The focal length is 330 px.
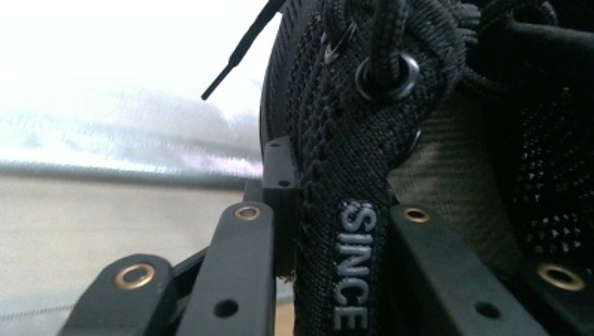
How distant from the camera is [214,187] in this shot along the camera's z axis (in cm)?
41.0

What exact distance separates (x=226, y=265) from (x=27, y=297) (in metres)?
0.265

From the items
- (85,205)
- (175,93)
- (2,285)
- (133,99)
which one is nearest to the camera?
(2,285)

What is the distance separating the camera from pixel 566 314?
53 millimetres

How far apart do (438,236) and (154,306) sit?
57 mm

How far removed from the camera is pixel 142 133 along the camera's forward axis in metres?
0.398

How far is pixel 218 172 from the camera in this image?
0.431 m

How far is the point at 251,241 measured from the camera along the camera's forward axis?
68mm

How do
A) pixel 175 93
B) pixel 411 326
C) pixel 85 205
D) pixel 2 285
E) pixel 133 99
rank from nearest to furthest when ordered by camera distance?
pixel 411 326, pixel 2 285, pixel 85 205, pixel 133 99, pixel 175 93

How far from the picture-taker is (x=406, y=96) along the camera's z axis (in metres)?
0.068

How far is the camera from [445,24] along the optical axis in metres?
0.068

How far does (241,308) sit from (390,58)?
0.054m

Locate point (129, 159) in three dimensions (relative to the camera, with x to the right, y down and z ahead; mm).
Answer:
(-191, -10, 364)

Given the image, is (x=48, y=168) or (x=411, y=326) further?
(x=48, y=168)

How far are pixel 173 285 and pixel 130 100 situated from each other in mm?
422

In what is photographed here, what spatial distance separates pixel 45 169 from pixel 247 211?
31.6cm

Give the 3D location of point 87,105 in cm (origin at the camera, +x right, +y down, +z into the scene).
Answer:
(-24.6, -7.4, 37.5)

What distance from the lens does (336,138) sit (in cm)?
7.1

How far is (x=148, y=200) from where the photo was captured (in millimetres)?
344

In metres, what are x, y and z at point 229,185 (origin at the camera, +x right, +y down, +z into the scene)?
(-0.090, 0.024, 0.427)

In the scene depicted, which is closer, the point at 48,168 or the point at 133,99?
the point at 48,168

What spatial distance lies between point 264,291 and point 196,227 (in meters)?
0.323

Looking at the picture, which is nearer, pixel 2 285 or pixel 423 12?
pixel 423 12
